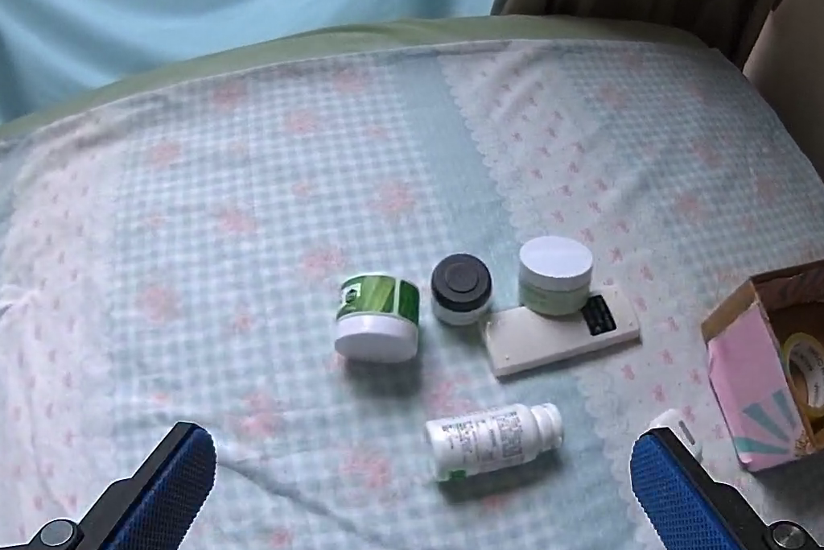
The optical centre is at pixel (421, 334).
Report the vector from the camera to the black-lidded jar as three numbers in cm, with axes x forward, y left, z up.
42.4, -3.2, 0.7
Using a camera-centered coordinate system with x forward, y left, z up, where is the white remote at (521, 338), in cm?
43.3, -8.4, -4.4
